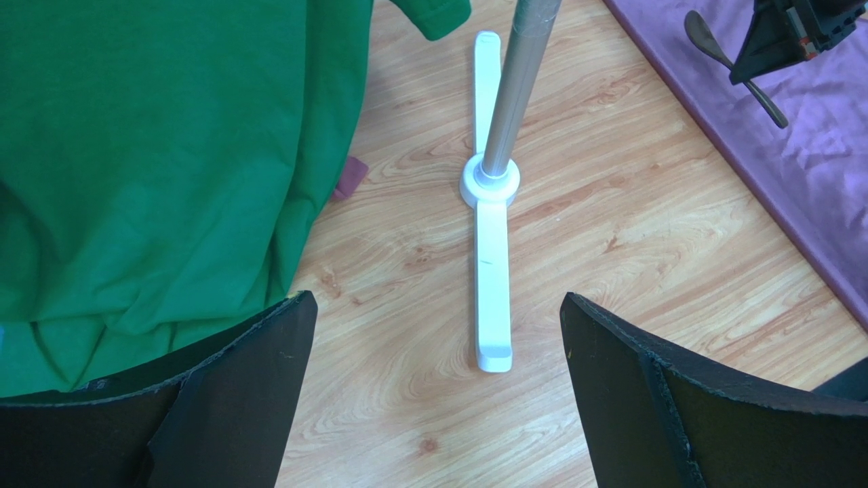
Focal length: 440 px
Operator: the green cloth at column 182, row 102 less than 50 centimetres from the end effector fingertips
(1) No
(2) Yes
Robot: (2)
